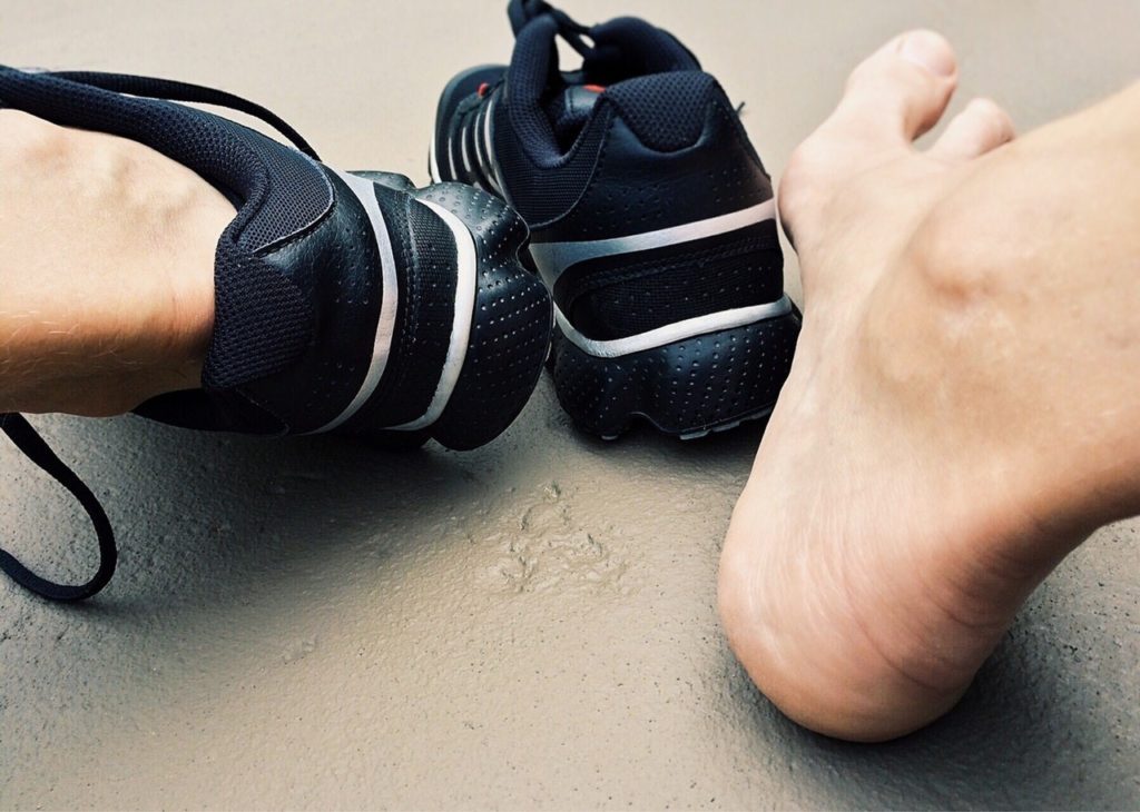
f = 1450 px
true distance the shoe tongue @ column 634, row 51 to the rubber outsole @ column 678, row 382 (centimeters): 15.0
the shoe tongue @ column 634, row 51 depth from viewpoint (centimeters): 55.4
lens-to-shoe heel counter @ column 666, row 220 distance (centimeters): 47.5
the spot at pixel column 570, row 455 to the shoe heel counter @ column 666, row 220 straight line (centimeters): 8.5
